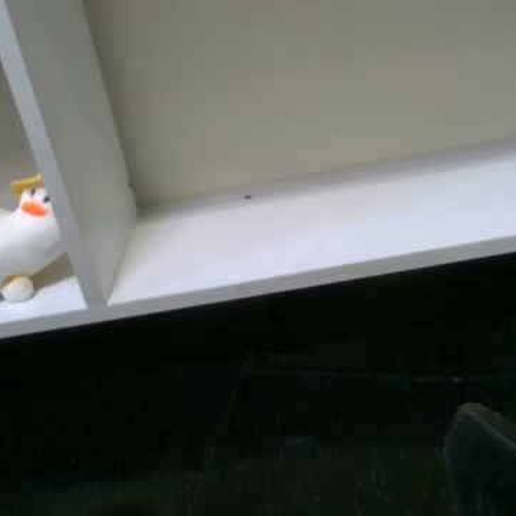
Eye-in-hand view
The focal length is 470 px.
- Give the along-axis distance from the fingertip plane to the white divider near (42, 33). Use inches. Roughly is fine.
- ~9in
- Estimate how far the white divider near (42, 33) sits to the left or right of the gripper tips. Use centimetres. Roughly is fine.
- left by 12cm
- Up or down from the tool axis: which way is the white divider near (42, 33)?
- up
